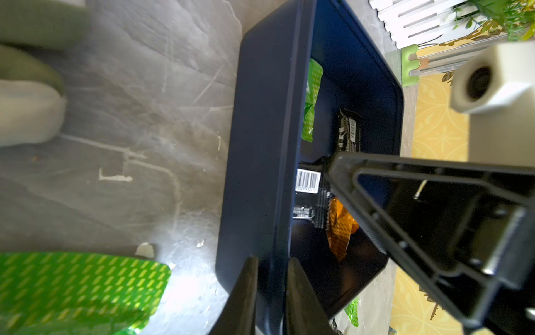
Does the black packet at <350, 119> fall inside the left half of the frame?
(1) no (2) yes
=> (1) no
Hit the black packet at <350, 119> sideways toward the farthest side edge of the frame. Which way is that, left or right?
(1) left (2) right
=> (1) left
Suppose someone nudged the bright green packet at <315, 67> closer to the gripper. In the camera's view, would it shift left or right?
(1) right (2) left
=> (2) left
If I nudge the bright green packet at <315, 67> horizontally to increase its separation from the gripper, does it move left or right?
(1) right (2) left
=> (1) right
